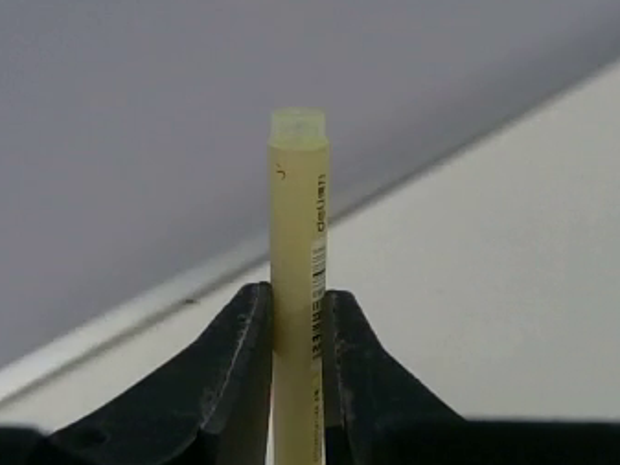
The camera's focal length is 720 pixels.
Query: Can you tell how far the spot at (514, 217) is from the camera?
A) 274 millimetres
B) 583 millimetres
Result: B
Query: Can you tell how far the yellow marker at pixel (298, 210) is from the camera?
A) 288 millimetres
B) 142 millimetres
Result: B
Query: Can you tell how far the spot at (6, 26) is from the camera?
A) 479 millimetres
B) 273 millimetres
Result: B
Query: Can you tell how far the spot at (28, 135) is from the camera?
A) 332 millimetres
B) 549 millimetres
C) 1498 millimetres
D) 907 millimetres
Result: A
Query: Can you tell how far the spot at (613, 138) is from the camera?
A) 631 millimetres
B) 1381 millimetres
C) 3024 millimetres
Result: A
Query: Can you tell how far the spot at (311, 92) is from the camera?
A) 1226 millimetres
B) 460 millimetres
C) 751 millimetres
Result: B
